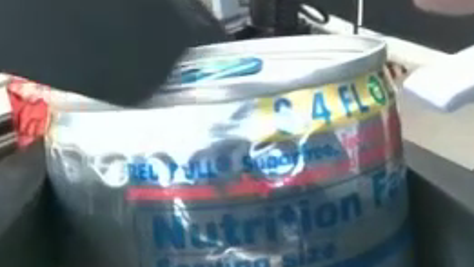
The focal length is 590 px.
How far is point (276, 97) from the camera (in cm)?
6.9
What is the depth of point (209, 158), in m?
0.07
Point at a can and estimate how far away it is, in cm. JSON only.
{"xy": [229, 186], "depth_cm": 6.8}
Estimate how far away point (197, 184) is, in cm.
6.8
